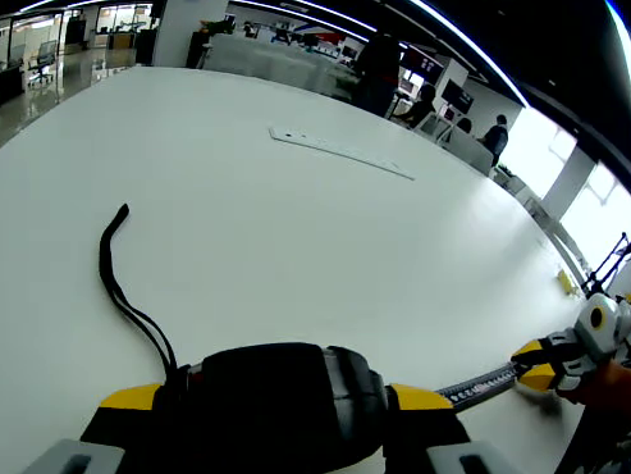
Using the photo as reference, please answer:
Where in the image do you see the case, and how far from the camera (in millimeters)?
[270,405], 62 millimeters

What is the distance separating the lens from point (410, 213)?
39.0 cm

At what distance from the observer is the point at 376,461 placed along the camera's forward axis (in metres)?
0.119

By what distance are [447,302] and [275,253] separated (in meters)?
0.190

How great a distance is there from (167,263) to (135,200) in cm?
8.4

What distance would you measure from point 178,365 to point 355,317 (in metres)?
0.132

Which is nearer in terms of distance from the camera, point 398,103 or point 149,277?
point 149,277

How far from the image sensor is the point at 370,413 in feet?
0.228

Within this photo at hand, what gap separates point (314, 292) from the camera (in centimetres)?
20.4

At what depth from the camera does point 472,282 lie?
0.322 meters

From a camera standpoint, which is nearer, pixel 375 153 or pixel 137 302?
pixel 137 302

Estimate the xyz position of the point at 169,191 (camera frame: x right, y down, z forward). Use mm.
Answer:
(-137, -47, 228)

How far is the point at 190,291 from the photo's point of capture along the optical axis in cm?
16.2

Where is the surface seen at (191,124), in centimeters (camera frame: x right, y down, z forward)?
(-18.4, -17.8, 35.8)

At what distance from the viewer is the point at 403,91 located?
3.246 m

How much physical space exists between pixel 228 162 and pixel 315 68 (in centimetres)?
86.4

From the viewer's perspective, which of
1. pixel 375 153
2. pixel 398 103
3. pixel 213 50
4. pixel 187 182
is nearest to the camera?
pixel 187 182

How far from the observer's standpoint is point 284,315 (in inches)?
7.01
